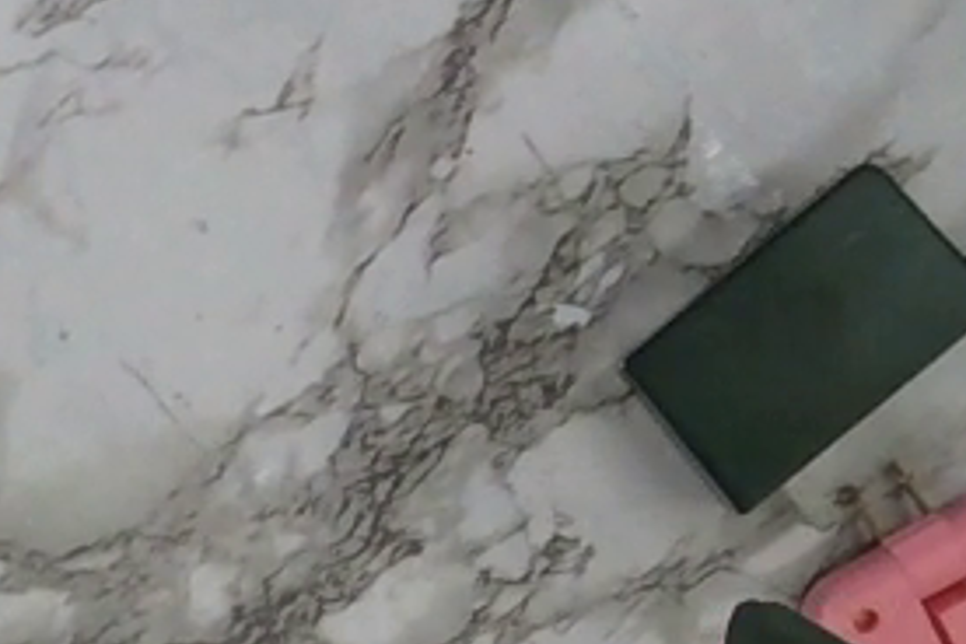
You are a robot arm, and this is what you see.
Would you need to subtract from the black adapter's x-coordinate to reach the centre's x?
yes

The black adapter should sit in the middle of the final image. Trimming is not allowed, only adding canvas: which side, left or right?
right

